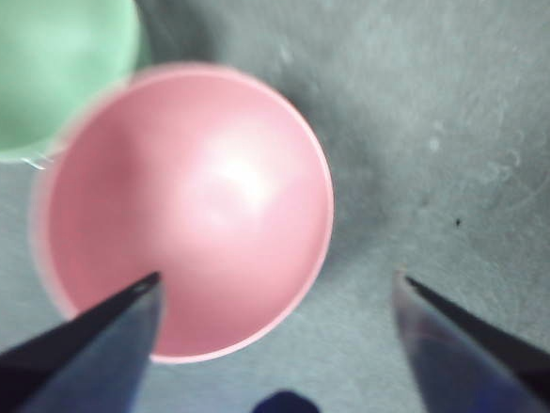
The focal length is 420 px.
In this photo, does the green bowl lie less than 19 inches from the point the shot was taken from? It may not be in the frame, in which case answer "can't see it".

Yes.

Compute the depth of the red bowl at (186, 208) in camera coordinates. Report lengths in inches. Number only. It may not be in the frame, in which case answer "can't see it".

11.2

Please tell me the depth of pixel (83, 25) as seen from the camera. Report lengths in inches. Number only.

12.6

